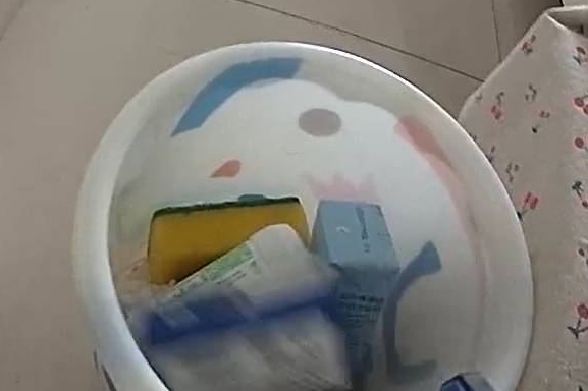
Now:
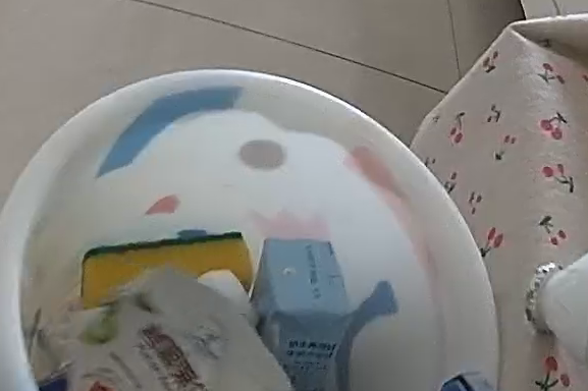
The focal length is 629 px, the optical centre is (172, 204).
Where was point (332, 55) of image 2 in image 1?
[379, 44]
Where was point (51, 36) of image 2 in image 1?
[110, 19]
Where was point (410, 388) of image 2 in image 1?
[450, 341]
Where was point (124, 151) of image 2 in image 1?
[196, 114]
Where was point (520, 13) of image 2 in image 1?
[557, 3]
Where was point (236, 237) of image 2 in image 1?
[293, 202]
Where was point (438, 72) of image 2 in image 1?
[479, 63]
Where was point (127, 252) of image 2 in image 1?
[193, 212]
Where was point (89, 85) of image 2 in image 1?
[146, 66]
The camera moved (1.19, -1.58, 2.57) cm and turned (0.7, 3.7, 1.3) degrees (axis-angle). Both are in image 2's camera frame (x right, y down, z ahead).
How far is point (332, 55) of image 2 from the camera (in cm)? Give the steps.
Same point in image 1: (379, 44)
Lens distortion: too large to triangulate
Estimated depth ≈ 69.7 cm
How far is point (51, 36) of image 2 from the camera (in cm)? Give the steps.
Same point in image 1: (110, 19)
Lens distortion: too large to triangulate
Estimated depth ≈ 63.7 cm
